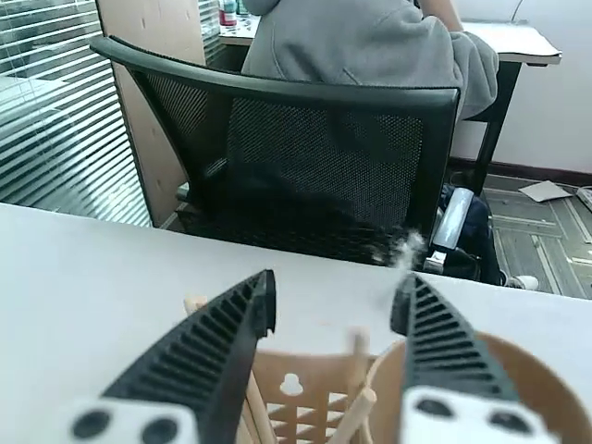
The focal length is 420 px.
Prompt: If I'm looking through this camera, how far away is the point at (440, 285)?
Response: 17.5 inches

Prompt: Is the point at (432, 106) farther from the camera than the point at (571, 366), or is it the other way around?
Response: The point at (432, 106)

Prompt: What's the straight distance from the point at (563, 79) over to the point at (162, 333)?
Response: 80.1 inches

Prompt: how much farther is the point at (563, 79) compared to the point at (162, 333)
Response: 55.4 inches

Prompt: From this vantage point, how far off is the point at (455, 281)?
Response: 17.6 inches

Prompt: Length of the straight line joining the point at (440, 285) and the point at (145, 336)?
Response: 11.9 inches

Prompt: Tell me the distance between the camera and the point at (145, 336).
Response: 15.6 inches

